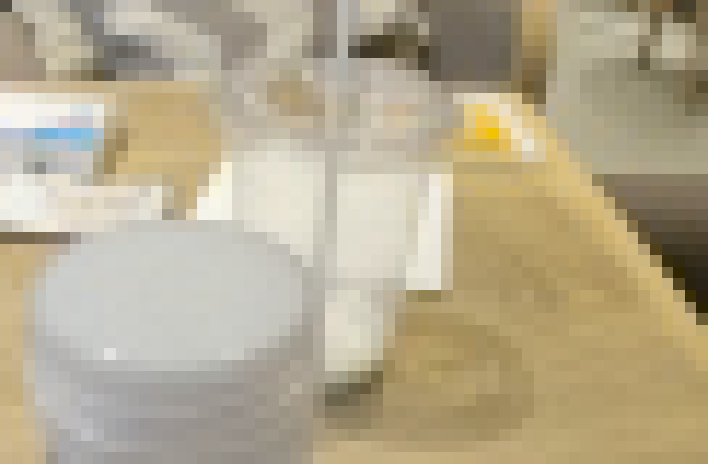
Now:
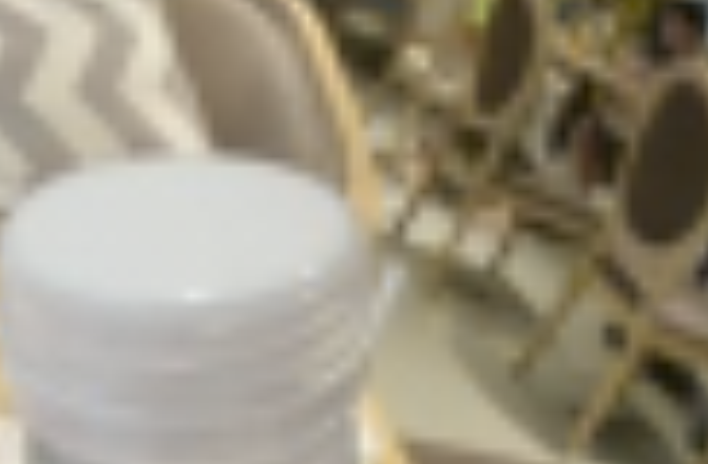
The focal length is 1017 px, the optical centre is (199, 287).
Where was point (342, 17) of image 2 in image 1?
out of view
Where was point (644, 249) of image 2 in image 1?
out of view
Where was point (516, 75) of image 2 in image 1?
out of view
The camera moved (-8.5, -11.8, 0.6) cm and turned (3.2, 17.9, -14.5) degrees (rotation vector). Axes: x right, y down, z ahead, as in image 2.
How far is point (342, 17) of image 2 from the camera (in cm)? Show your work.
Match in image 1: out of view, so can't triangulate
Depth by eye ~ 587.0 cm
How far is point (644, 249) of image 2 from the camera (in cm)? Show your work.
Match in image 1: out of view, so can't triangulate
Depth by eye ~ 228.4 cm
